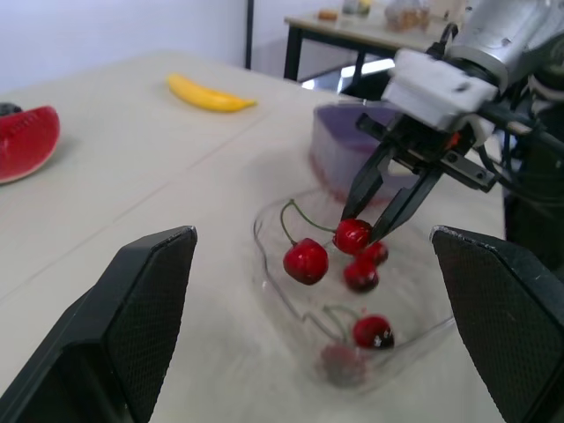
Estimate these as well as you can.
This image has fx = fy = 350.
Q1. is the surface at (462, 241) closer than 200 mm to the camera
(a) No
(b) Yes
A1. b

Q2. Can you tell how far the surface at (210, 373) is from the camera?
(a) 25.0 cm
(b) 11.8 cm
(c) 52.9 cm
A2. a

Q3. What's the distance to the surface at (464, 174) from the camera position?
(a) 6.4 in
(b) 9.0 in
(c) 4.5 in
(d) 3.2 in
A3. b

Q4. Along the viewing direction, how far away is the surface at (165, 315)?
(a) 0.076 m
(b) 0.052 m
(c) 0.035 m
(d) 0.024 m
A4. a

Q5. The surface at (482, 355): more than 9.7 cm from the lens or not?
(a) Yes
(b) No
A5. b

